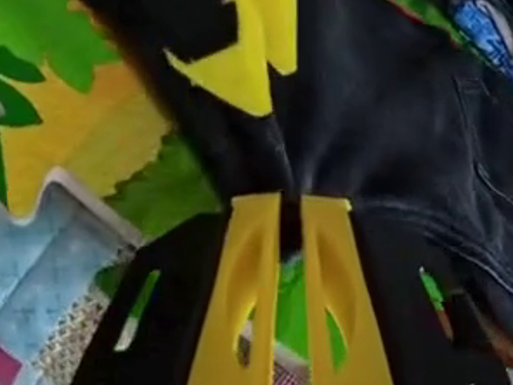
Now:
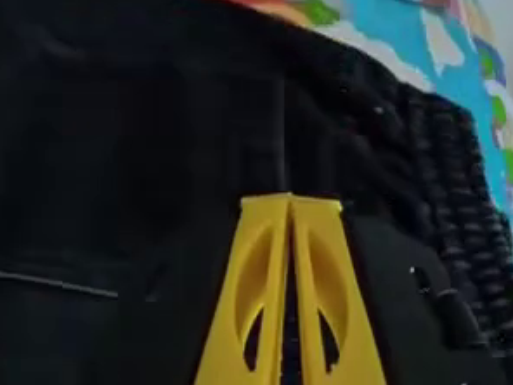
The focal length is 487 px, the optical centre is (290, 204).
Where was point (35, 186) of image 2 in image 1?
[498, 156]
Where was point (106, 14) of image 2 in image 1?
[494, 82]
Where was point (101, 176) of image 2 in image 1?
out of view
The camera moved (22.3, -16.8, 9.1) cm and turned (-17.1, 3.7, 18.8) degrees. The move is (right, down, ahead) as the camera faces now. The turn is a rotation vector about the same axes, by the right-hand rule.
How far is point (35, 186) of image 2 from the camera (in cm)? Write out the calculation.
Same point in image 1: (498, 156)
Lens distortion: too large to triangulate
Depth by eye: about 22.5 cm
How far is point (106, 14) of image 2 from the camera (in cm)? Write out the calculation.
Same point in image 1: (494, 82)
Lens distortion: too large to triangulate
Depth by eye: about 29.7 cm
